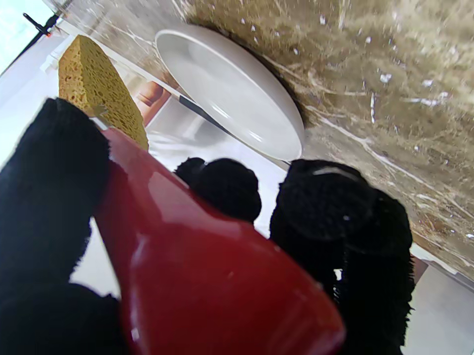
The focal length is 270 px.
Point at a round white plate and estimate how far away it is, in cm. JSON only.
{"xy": [225, 79], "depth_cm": 38.2}
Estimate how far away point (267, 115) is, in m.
0.361
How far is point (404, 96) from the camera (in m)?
0.200
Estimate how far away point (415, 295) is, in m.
0.517
